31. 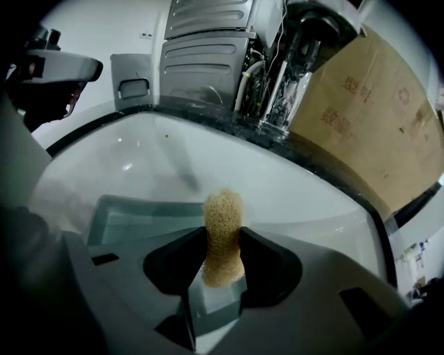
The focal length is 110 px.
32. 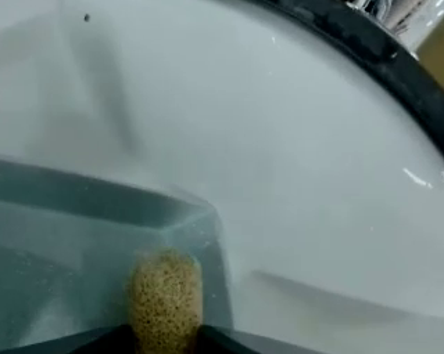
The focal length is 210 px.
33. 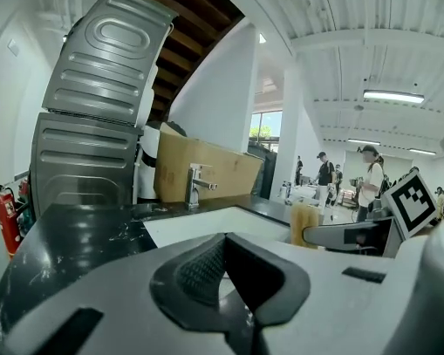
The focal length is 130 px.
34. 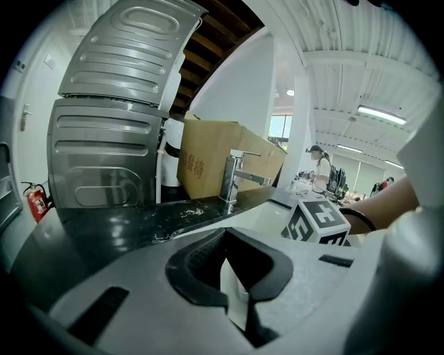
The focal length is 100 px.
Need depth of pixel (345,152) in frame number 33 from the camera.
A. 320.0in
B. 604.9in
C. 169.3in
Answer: C.
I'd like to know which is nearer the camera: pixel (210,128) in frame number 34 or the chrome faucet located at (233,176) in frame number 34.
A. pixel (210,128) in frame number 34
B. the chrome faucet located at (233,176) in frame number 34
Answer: B.
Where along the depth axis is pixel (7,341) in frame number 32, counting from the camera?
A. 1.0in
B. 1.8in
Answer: B.
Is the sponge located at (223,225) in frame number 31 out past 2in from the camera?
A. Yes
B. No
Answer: A.
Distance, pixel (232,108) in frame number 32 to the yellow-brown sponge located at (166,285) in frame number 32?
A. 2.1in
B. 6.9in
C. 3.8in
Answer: C.
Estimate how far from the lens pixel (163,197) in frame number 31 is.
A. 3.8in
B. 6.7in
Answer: B.
